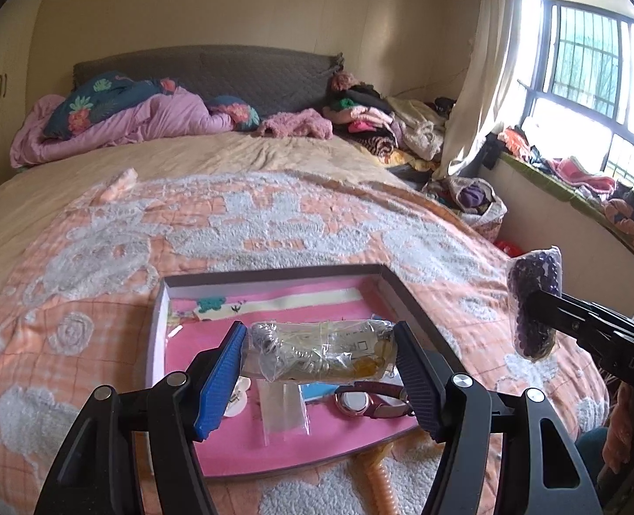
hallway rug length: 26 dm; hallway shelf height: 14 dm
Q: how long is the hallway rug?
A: the hallway rug is 26 dm long.
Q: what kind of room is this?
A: it looks like a bedroom with a big bed and clothes piled around.
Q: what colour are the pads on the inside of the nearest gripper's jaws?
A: blue
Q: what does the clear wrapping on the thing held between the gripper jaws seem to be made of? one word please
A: plastic
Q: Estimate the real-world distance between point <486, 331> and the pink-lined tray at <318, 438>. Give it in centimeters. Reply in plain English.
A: About 29.3cm.
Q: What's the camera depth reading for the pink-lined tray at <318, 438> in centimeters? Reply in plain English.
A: The camera is 19.9cm from the pink-lined tray at <318, 438>.
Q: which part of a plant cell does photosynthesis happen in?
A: the chloroplast
